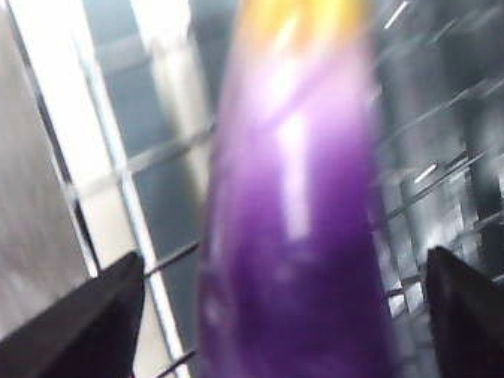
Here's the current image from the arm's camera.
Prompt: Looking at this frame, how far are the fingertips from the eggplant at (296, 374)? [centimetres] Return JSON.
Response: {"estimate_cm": 1.8}

